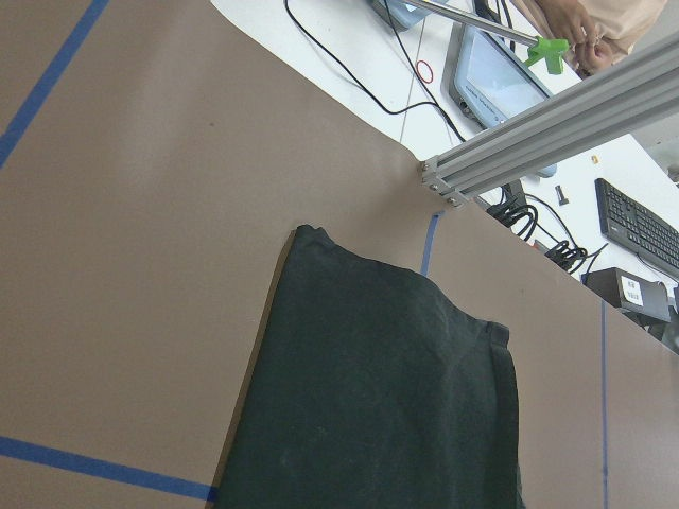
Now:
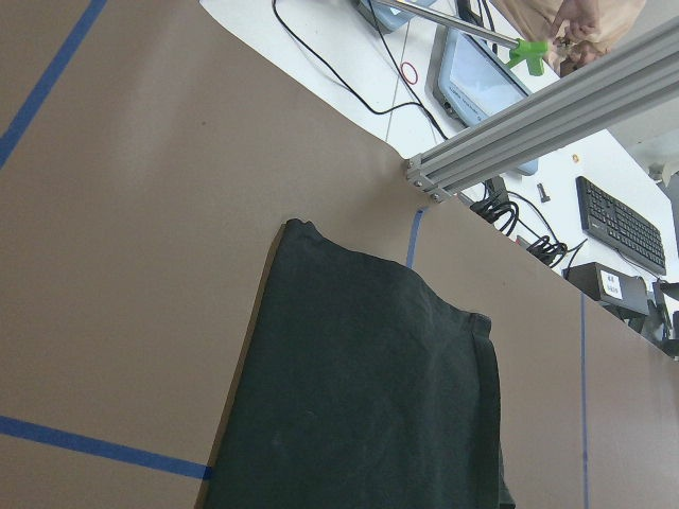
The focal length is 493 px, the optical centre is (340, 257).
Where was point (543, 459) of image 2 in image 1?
[562, 475]
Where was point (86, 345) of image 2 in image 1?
[85, 359]
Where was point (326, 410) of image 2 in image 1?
[337, 427]
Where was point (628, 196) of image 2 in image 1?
[648, 199]
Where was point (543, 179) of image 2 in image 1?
[561, 181]
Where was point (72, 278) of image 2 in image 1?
[71, 289]
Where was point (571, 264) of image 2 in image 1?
[590, 269]
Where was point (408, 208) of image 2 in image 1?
[424, 212]
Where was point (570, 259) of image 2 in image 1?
[589, 264]
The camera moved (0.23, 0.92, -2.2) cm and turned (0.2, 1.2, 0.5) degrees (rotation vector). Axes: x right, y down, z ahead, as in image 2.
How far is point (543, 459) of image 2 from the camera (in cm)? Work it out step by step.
Same point in image 1: (562, 475)
Lens distortion: small
Without the rotation = (562, 475) rotated by (-0.2, -1.2, -0.5) degrees = (552, 473)
Shift in y = 473 - 459 = 14 px
Pixels from centre = 473 - 257 = 216 px
Depth = (focal length * move down - pixels from centre * move ahead) / shift = (493 * 0.92 - 216 * (-2.2)) / 14 = (453.56 - (-475.2)) / 14 = 928.76 / 14 = 66.3 cm
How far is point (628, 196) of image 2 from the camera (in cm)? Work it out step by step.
Same point in image 1: (648, 199)
Lens distortion: small
Without the rotation = (648, 199) rotated by (-0.2, -1.2, -0.5) degrees = (633, 199)
Shift in x = 633 - 628 = 5 px, too small to triangulate
Depth by eye: about 137.6 cm
